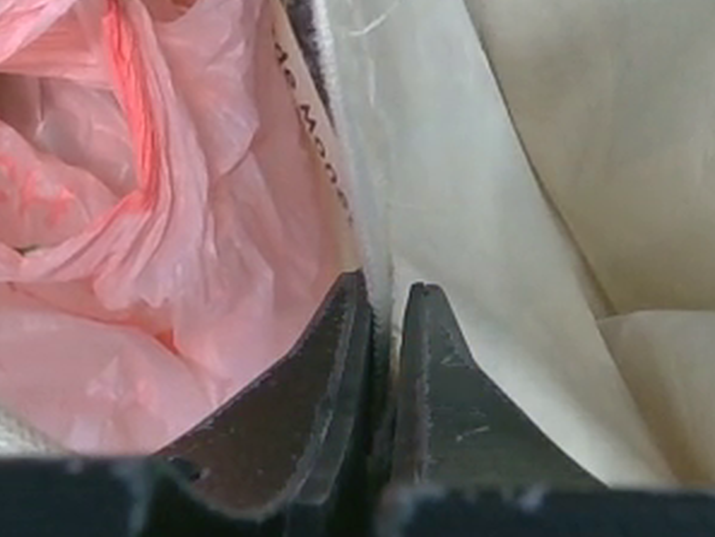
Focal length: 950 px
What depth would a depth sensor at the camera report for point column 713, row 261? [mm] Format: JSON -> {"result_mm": 315}
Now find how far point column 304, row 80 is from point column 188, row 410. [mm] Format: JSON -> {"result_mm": 115}
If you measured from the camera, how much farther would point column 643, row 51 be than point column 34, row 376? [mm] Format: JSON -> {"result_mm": 63}
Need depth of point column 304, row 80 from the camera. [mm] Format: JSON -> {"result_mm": 312}
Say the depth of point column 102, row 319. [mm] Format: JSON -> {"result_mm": 307}
